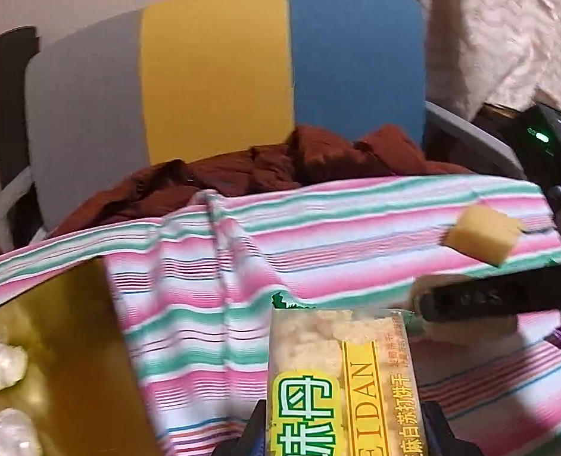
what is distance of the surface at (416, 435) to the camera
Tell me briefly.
I'd estimate 8.7 centimetres.
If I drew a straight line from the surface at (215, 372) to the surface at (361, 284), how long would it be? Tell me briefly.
I get 14.9 centimetres.
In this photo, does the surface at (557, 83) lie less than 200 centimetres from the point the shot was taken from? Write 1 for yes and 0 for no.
1
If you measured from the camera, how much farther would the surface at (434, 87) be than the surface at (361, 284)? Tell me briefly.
Just about 68.9 centimetres.
